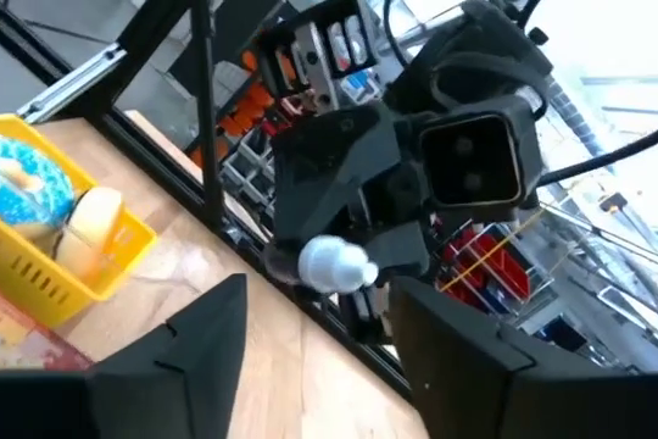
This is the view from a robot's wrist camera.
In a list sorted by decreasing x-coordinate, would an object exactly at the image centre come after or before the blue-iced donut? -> before
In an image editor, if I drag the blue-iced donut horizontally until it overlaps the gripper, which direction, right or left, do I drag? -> right
